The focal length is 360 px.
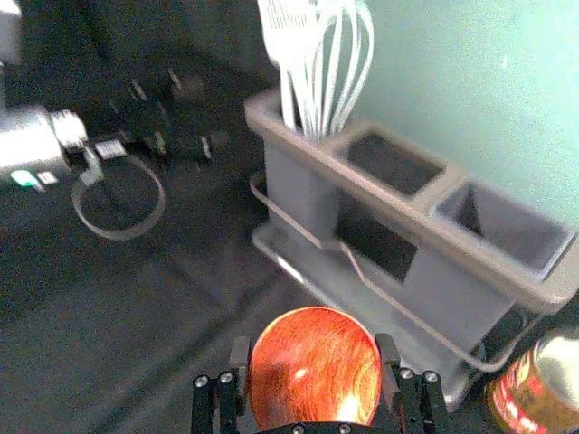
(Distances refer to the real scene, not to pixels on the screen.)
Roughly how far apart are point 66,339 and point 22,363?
0.117ft

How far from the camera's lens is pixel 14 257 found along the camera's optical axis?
37.2cm

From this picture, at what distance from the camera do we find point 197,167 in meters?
0.472

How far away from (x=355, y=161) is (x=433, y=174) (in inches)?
2.16

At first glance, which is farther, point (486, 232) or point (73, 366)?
point (73, 366)

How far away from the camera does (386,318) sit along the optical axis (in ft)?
1.052

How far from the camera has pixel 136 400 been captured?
0.284 m

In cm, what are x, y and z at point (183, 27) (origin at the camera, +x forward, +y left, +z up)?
(74.6, 22.3, 40.2)

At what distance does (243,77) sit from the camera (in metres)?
0.655

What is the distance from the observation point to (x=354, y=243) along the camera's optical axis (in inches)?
15.58

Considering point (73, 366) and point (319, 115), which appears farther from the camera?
point (73, 366)

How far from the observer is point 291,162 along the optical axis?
10.89 inches

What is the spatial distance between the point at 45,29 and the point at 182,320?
22.84 inches

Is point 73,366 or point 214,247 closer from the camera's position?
point 73,366

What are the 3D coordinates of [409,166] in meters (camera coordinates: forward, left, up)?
(0.240, -0.081, 0.034)

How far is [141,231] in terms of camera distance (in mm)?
398

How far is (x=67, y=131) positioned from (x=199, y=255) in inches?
6.60
